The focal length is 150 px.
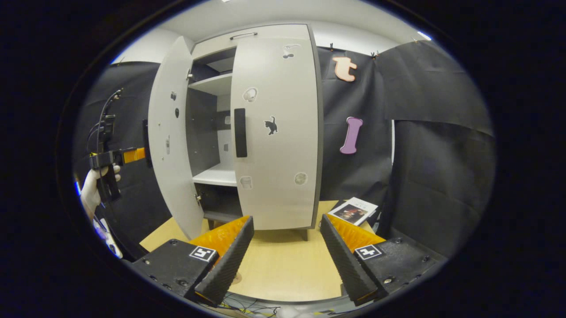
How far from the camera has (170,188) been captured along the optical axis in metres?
0.344

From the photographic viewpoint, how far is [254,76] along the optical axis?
33.4 centimetres

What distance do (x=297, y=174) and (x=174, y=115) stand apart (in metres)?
0.490

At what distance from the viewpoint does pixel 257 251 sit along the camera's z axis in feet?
1.717

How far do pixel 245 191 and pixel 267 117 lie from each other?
26.0 cm

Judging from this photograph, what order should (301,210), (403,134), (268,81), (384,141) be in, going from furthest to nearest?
(384,141) → (403,134) → (301,210) → (268,81)

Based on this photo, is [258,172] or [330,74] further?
[330,74]

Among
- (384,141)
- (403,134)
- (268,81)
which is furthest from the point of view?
(384,141)

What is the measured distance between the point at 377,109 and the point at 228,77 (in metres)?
1.006

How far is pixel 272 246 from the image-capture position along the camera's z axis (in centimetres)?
54.7

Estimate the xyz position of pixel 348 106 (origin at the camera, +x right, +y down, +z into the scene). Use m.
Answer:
(0.453, -0.451, 0.852)

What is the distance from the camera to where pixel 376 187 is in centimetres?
94.9

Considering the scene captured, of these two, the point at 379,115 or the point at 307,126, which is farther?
the point at 379,115

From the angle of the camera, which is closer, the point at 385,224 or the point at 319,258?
the point at 319,258

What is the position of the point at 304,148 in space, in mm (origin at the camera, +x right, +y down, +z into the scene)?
(59, -46, 402)

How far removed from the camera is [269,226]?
0.476 metres

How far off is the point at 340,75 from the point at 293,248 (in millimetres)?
1251

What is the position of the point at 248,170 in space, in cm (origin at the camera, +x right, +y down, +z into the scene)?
(-10.3, 2.7, 40.7)

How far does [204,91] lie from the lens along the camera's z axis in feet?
1.686

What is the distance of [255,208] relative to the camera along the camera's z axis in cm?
44.6

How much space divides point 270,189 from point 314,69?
1.473 ft

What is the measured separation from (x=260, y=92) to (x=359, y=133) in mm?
818

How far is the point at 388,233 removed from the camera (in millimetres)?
704
